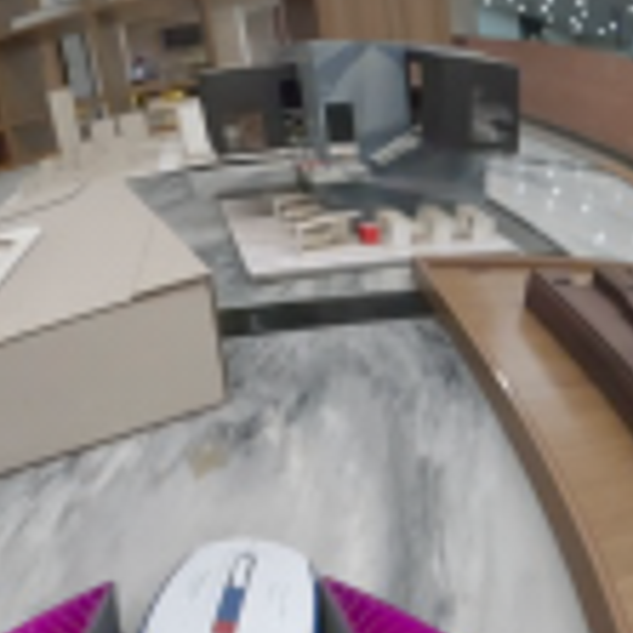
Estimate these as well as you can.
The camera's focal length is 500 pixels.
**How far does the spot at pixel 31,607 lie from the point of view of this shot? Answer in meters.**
The camera is 0.170 m from the spot at pixel 31,607.

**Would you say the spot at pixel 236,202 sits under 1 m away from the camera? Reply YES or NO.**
YES

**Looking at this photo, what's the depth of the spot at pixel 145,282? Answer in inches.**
The camera is 10.0 in from the spot at pixel 145,282.

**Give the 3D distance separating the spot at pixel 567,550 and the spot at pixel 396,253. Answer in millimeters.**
It comes to 321 mm.

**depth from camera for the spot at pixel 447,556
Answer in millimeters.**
207 mm.

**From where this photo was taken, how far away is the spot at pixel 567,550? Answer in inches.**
Somewhere near 7.8 in.

